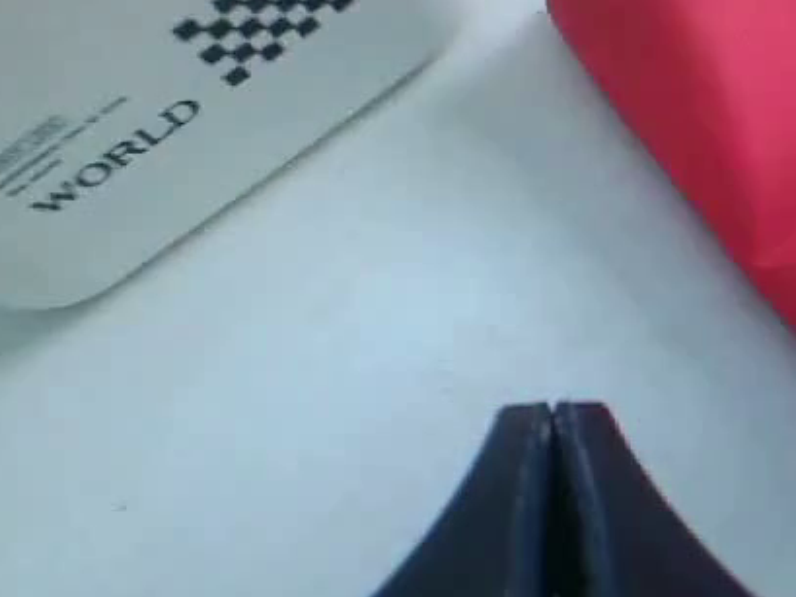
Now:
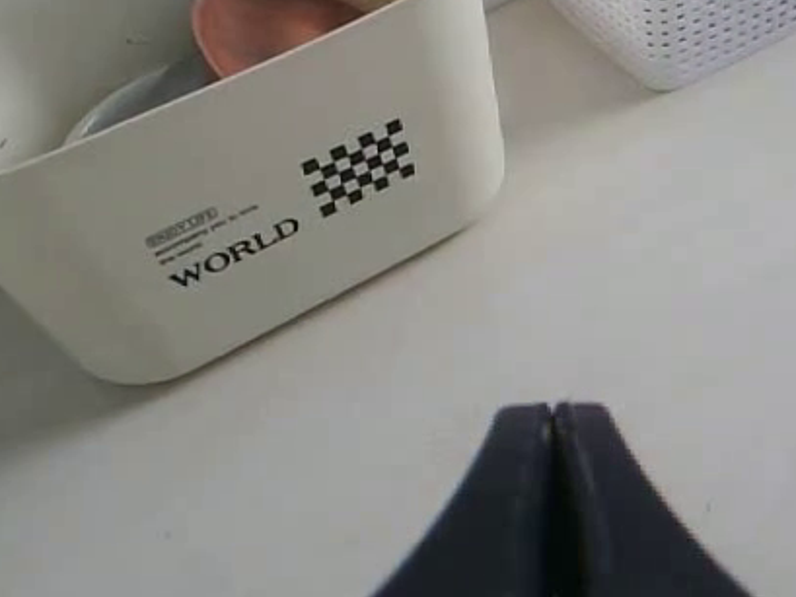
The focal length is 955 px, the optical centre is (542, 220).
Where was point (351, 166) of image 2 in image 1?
[252, 15]
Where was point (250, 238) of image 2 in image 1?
[130, 137]
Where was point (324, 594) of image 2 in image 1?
[315, 589]
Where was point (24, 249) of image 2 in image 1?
out of view
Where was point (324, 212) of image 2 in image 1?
[230, 82]
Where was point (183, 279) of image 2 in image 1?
[52, 203]
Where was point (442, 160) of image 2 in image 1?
out of view
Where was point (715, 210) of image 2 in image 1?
out of view
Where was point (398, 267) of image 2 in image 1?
[358, 115]
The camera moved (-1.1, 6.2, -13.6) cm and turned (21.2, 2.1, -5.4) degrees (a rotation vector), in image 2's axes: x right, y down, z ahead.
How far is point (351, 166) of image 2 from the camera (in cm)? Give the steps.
Same point in image 1: (252, 15)
Lens distortion: small
With the camera's turn undone = (252, 15) rotated by (-21.2, -2.1, 5.4) degrees = (222, 344)
Disparity in y = 344 - 166 = 178 px
Pixels from centre = 344 - 220 = 124 px
Depth = (focal length * move down - pixels from centre * move ahead) / disparity = (955 * 6.2 - 124 * (-13.6)) / 178 = (5921 - (-1686.4)) / 178 = 7607.4 / 178 = 42.7 cm
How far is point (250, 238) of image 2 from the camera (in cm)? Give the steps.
Same point in image 1: (130, 137)
Lens distortion: small
With the camera's turn undone = (130, 137) rotated by (-21.2, -2.1, 5.4) degrees = (67, 456)
Disparity in y = 456 - 238 = 218 px
Pixels from centre = 456 - 220 = 236 px
Depth = (focal length * move down - pixels from centre * move ahead) / disparity = (955 * 6.2 - 236 * (-13.6)) / 218 = (5921 - (-3209.6)) / 218 = 9130.6 / 218 = 41.9 cm
